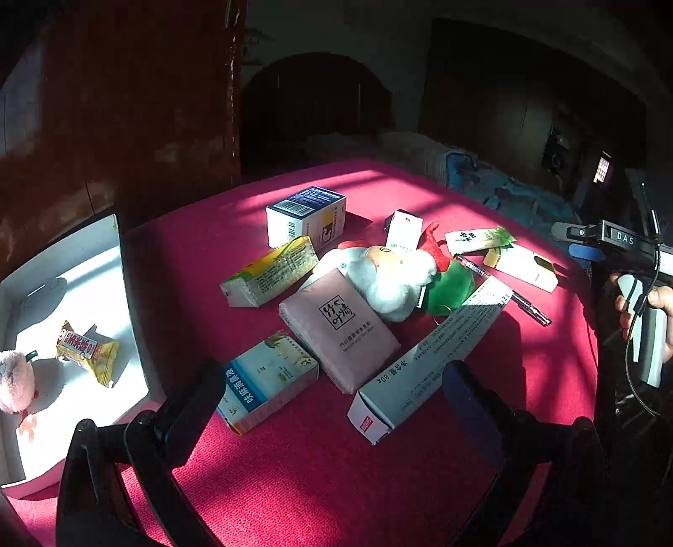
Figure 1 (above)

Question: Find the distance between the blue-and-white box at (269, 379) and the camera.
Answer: 145 millimetres

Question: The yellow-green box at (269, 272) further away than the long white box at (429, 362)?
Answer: yes

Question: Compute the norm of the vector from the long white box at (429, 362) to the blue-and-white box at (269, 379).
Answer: 96 millimetres

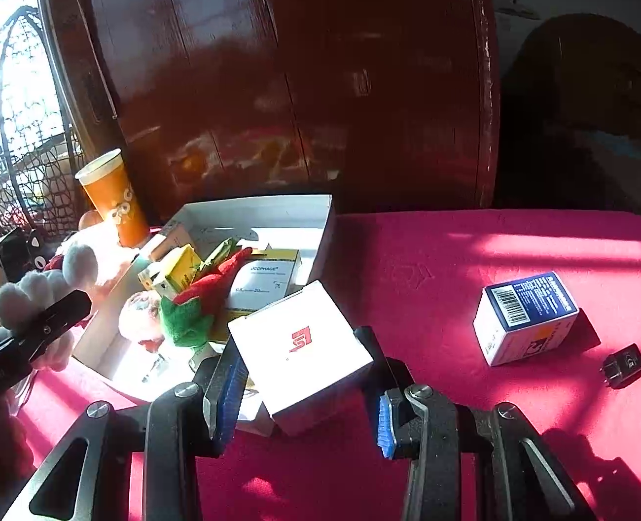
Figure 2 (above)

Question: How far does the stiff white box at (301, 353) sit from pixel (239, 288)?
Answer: 207 millimetres

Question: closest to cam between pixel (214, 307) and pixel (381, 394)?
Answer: pixel (381, 394)

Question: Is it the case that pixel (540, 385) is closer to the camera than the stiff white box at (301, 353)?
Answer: no

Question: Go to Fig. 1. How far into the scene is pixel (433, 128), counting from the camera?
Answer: 2992 millimetres

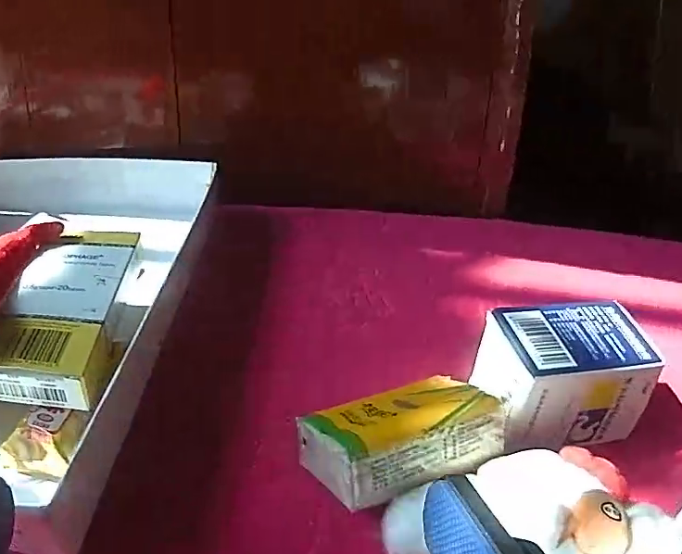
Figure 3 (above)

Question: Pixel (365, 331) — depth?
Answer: 324 millimetres

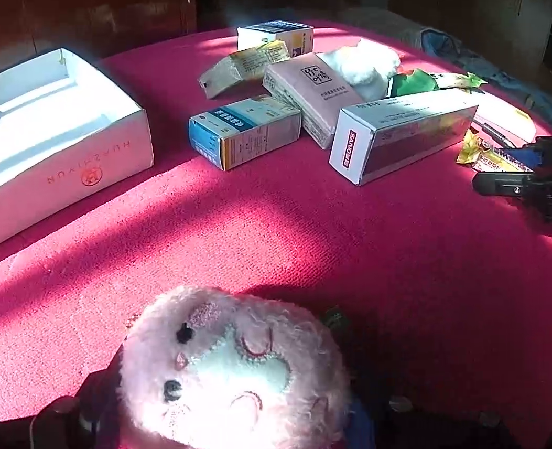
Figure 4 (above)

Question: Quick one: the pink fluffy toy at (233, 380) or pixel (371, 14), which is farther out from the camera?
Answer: pixel (371, 14)

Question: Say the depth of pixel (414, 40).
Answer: 1057 millimetres

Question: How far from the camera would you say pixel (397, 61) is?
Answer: 236 millimetres

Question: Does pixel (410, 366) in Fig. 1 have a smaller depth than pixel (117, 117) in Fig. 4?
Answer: yes

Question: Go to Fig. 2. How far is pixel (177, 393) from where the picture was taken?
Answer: 73 millimetres

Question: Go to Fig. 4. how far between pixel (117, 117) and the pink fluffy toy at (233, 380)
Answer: 215 millimetres

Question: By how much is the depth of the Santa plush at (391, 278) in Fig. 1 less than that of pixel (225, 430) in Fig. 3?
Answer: 75 millimetres

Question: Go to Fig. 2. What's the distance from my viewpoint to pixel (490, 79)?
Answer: 270 millimetres

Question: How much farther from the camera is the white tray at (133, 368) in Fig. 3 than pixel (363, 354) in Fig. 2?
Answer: 156 millimetres

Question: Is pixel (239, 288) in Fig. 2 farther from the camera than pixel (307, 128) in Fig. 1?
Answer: no

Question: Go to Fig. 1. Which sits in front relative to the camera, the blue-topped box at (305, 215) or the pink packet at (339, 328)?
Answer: the pink packet

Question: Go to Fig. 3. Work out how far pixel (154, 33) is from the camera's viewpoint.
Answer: 373 millimetres

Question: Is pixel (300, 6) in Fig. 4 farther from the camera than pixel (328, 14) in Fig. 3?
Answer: yes

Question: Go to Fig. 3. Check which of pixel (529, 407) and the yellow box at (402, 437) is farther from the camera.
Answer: pixel (529, 407)

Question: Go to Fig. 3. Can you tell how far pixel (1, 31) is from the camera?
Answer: 358 millimetres

